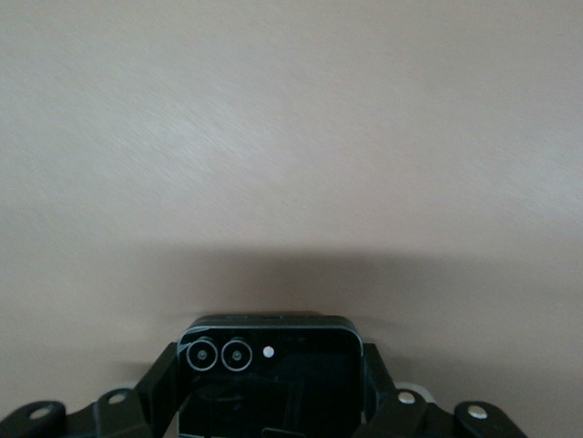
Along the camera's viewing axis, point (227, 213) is 5.9 in out.
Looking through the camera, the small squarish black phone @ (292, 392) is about 5.2 in away.
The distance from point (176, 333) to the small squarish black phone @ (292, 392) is 2.3 in.
